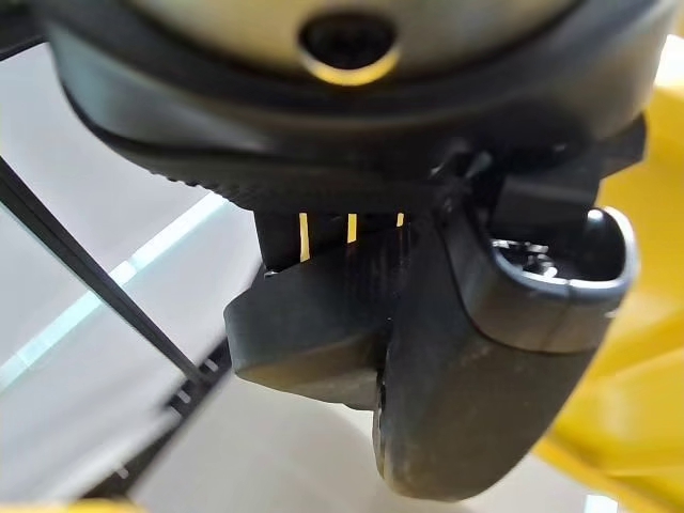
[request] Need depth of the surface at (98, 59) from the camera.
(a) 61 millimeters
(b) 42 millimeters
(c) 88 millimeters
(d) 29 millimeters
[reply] b
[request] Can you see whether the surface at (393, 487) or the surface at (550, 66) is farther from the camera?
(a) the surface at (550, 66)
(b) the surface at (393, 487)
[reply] b
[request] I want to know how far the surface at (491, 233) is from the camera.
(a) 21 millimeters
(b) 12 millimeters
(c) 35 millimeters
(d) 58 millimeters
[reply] d
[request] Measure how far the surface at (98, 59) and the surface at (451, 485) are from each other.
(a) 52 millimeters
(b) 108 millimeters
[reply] b
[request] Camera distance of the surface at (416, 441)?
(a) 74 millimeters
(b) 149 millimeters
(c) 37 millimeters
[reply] a
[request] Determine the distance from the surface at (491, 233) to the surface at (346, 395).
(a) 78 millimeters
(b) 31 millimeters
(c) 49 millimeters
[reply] a
